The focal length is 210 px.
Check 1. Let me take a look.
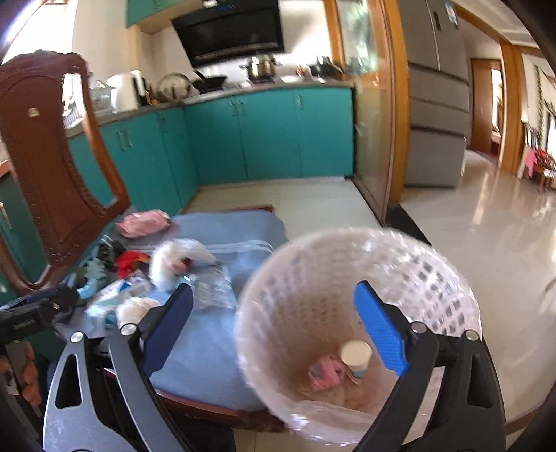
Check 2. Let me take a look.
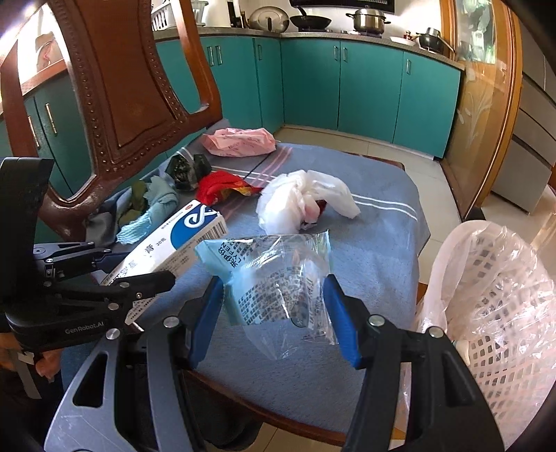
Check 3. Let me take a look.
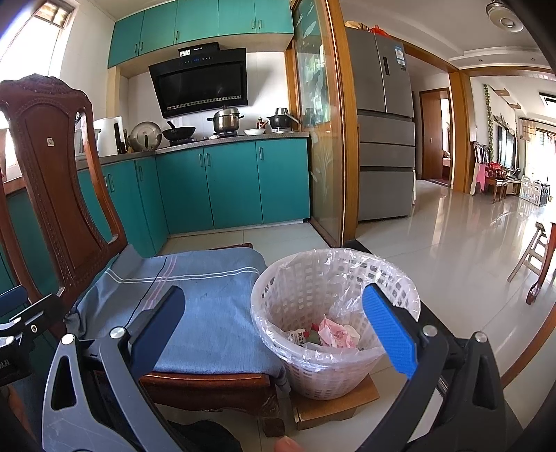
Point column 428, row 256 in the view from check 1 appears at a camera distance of 24.0 centimeters.
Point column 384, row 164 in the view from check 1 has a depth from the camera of 100.8 centimeters.
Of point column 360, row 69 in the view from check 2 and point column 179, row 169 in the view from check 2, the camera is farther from point column 360, row 69 in the view from check 2.
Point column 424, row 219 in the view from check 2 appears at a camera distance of 27.9 centimeters.
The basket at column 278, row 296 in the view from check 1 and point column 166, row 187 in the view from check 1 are 122.8 centimeters apart.
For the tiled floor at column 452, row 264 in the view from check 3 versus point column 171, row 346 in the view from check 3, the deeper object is the tiled floor at column 452, row 264 in the view from check 3.
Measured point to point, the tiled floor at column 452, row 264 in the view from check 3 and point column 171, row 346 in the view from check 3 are 163.3 centimeters apart.
